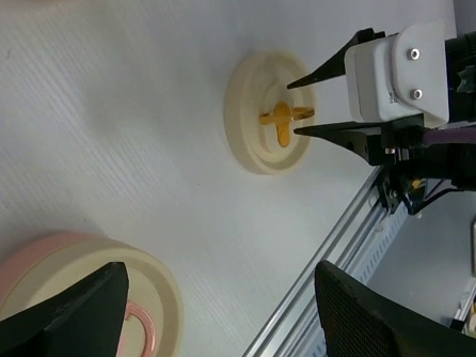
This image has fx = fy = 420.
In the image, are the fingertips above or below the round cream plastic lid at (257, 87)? Below.
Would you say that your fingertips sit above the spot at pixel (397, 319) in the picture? Yes.
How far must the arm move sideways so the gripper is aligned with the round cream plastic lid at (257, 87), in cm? Right: 3.5 centimeters.
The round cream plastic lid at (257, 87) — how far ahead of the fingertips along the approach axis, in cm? 25.2 centimeters.
